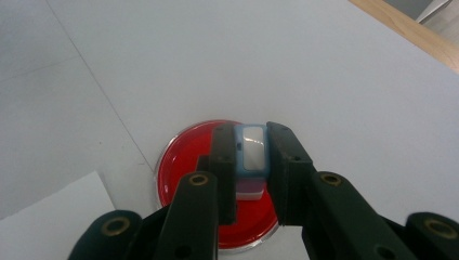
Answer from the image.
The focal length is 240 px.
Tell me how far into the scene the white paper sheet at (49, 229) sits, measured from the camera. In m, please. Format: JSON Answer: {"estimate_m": 0.123}
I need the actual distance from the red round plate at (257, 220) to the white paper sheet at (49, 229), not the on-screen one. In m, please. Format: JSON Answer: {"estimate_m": 0.110}
